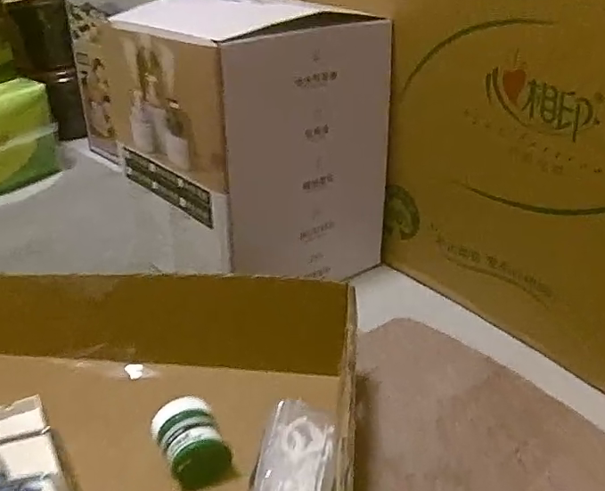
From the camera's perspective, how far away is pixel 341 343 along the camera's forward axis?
36.3 centimetres

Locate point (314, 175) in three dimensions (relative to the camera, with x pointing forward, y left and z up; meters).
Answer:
(0.410, -0.008, 0.043)

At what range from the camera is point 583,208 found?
0.35 meters

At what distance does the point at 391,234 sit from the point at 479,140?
113mm

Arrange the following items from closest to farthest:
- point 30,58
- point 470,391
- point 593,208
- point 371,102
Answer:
1. point 593,208
2. point 470,391
3. point 371,102
4. point 30,58

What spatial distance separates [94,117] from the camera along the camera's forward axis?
65.4cm

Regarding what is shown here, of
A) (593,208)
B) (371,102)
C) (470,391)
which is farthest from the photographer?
(371,102)

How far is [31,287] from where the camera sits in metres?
0.36

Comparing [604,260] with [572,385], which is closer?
[604,260]

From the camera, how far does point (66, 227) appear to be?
53.8 cm

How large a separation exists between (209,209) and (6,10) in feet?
1.30

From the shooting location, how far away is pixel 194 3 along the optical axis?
0.42 meters

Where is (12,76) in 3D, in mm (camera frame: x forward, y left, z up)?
(623, 283, 185)

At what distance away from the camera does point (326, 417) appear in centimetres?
26.9

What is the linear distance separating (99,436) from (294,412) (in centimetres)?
12.3

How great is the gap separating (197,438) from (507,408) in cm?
18.1

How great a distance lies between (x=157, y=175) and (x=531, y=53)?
241 mm

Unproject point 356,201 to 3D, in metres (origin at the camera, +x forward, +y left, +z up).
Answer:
(0.446, -0.036, 0.030)

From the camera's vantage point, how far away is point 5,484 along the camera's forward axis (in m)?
0.27

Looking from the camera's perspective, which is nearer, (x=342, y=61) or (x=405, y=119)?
(x=342, y=61)

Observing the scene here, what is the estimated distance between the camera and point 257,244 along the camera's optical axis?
40.1 centimetres

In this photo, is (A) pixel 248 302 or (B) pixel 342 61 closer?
(A) pixel 248 302

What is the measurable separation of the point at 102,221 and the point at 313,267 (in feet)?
0.68
